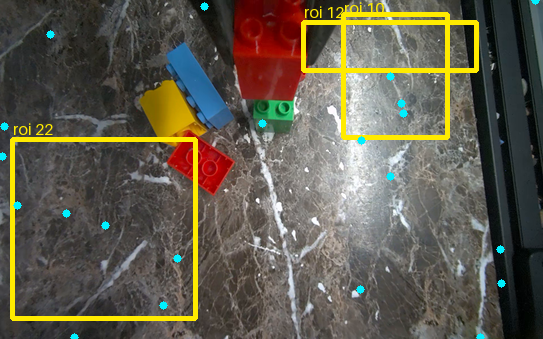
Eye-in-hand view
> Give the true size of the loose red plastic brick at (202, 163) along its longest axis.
4.7cm
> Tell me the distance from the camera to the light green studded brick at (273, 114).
14.7cm
